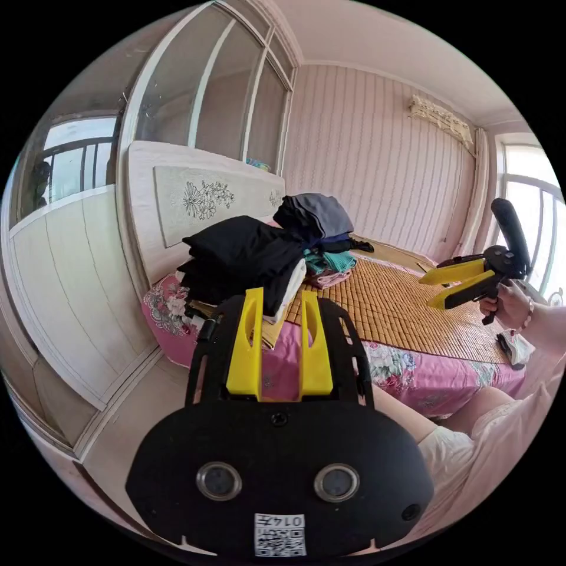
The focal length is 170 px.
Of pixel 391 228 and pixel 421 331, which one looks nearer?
pixel 421 331

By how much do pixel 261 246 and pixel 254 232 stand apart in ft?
0.27

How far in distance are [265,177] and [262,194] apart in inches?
9.87

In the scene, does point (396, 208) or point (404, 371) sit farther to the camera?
point (396, 208)

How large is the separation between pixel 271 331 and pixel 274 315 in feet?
0.24

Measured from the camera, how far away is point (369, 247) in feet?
6.18

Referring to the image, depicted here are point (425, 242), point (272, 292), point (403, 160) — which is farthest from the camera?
point (425, 242)

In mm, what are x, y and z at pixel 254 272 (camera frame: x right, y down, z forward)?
(-93, -51, 487)

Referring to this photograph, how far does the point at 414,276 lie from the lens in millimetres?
1381

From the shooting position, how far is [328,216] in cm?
88.5

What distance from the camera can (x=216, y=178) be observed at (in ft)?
3.36

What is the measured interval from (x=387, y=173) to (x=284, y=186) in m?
1.80

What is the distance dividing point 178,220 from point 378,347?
1261 mm

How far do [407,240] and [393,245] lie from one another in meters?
0.29

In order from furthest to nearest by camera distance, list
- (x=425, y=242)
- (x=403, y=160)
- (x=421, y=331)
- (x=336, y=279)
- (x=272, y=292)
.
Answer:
(x=425, y=242), (x=403, y=160), (x=336, y=279), (x=421, y=331), (x=272, y=292)

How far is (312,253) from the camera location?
86.0cm

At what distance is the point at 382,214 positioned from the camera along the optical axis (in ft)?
7.98

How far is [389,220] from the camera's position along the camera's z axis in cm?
243.2

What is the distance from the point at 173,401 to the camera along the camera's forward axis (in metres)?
0.82

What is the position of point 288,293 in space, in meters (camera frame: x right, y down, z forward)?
(0.010, 0.016, 0.566)

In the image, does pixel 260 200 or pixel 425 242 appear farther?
pixel 425 242

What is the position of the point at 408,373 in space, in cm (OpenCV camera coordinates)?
(49.8, 34.1, 51.4)

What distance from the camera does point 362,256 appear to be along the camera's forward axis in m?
1.61
